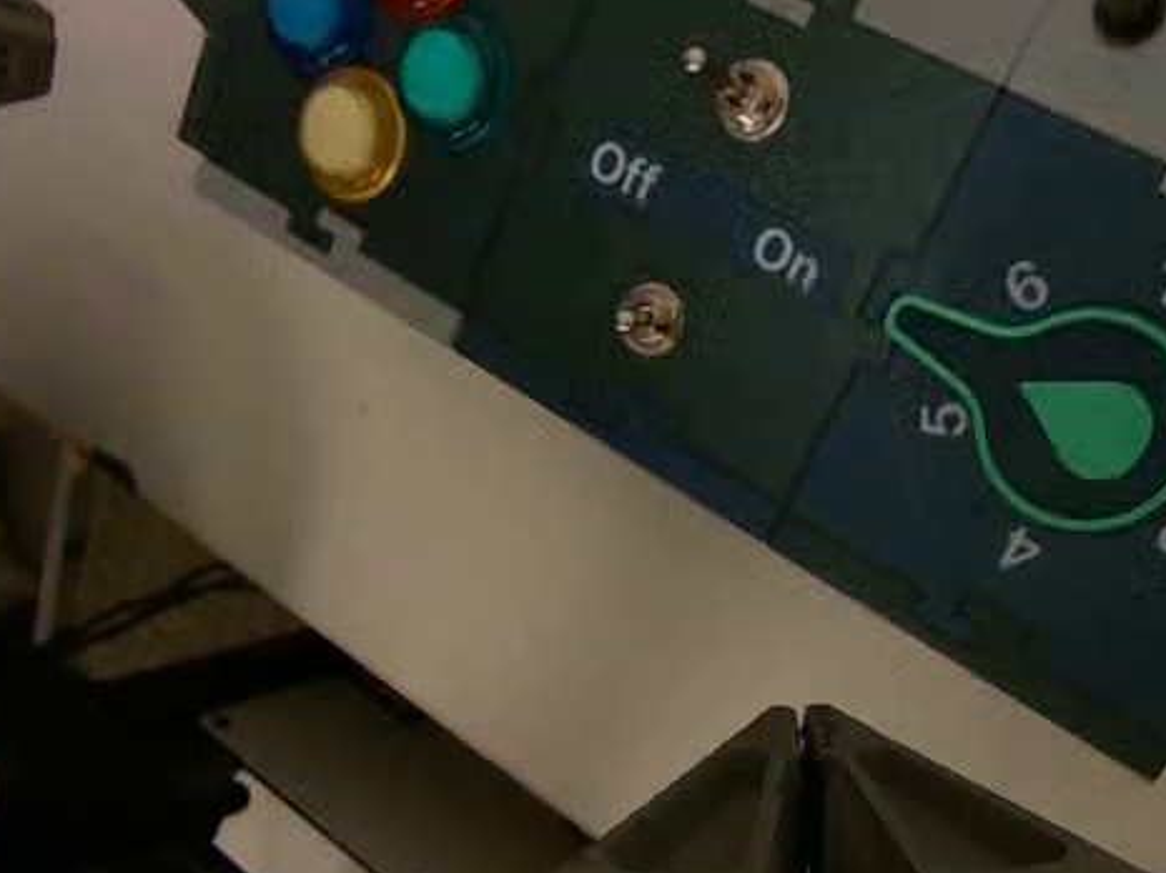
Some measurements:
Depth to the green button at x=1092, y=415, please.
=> About 19.8 cm from the camera.
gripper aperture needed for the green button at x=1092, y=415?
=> About 1.9 cm.
